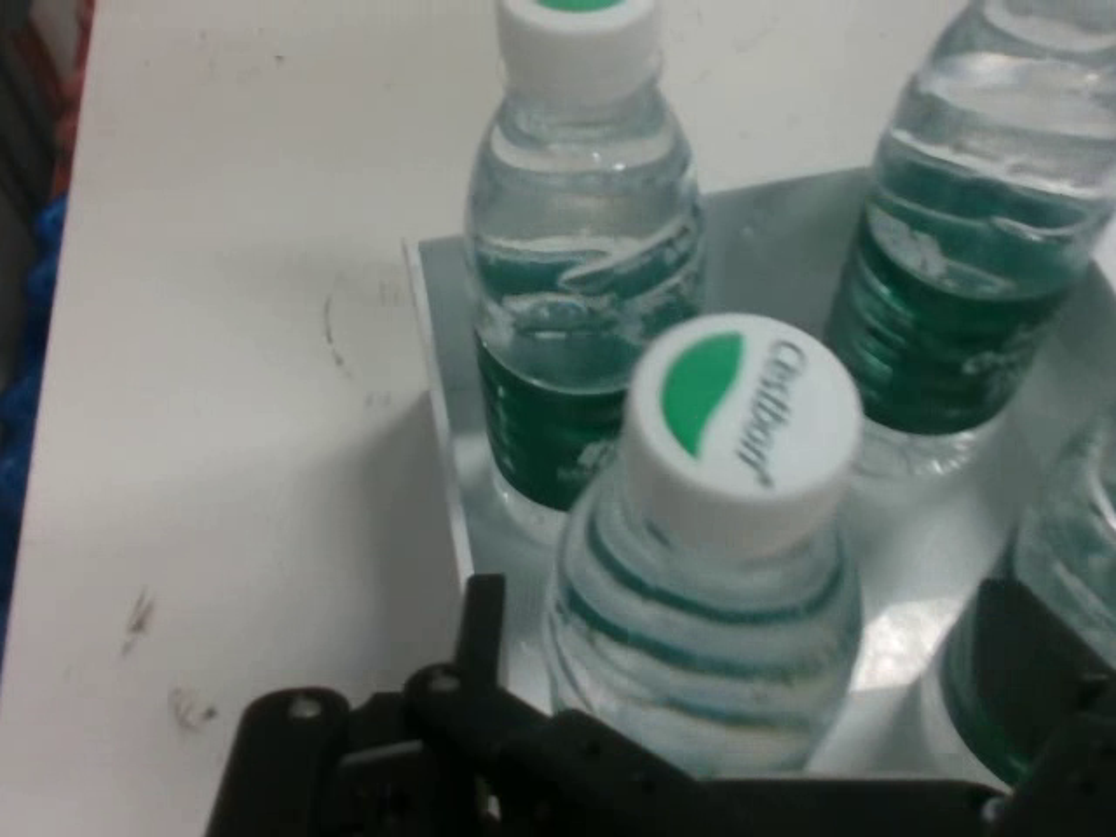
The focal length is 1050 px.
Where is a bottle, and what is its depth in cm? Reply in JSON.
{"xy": [703, 618], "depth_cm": 16.5}
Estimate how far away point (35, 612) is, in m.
0.343
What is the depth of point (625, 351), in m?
0.261
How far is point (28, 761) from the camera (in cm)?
31.4
